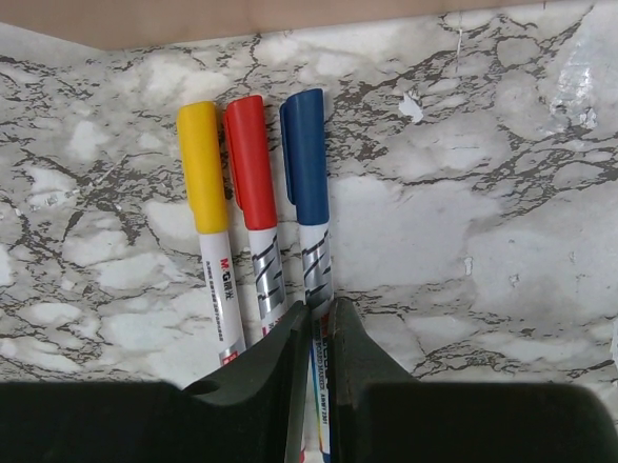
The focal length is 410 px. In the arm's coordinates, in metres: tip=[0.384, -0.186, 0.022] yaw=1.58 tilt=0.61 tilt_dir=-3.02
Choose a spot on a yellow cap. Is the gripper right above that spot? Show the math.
Yellow cap: pixel (197, 120)
Going straight down, the gripper lands at: (320, 309)
Error right in the image ≈ -0.036 m
Error up in the image ≈ 0.064 m
Image right, in the arm's axes = (cos(yaw), sin(yaw)) = (cos(1.58), sin(1.58)) = (-0.009, 1.000)
Image up, in the arm's axes = (-sin(yaw), cos(yaw)) = (-1.000, -0.009)
Move = error right · image right + error up · image up = -0.036 · (-0.009, 1.000) + 0.064 · (-1.000, -0.009) = (-0.064, -0.037) m
Target = tip + move = (0.384, -0.186) + (-0.064, -0.037) = (0.320, -0.223) m
Length of the move = √((-0.064)² + (-0.037)²) = 0.074 m
Lined up (within 0.02 m)? 0.074 ≥ 0.02, so no
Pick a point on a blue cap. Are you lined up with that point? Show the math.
Blue cap: pixel (302, 116)
Going straight down, the gripper lands at: (320, 309)
Error right in the image ≈ -0.003 m
Error up in the image ≈ 0.065 m
Image right, in the arm's axes = (cos(yaw), sin(yaw)) = (cos(1.58), sin(1.58)) = (-0.009, 1.000)
Image up, in the arm's axes = (-sin(yaw), cos(yaw)) = (-1.000, -0.009)
Move = error right · image right + error up · image up = -0.003 · (-0.009, 1.000) + 0.065 · (-1.000, -0.009) = (-0.065, -0.004) m
Target = tip + move = (0.384, -0.186) + (-0.065, -0.004) = (0.319, -0.190) m
Length of the move = √((-0.065)² + (-0.004)²) = 0.065 m
Lined up (within 0.02 m)? 0.065 ≥ 0.02, so no
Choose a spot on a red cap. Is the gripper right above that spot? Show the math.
Red cap: pixel (244, 115)
Going straight down, the gripper lands at: (320, 309)
Error right in the image ≈ -0.021 m
Error up in the image ≈ 0.066 m
Image right, in the arm's axes = (cos(yaw), sin(yaw)) = (cos(1.58), sin(1.58)) = (-0.009, 1.000)
Image up, in the arm's axes = (-sin(yaw), cos(yaw)) = (-1.000, -0.009)
Move = error right · image right + error up · image up = -0.021 · (-0.009, 1.000) + 0.066 · (-1.000, -0.009) = (-0.066, -0.022) m
Target = tip + move = (0.384, -0.186) + (-0.066, -0.022) = (0.318, -0.208) m
Length of the move = √((-0.066)² + (-0.022)²) = 0.070 m
Lined up (within 0.02 m)? 0.070 ≥ 0.02, so no
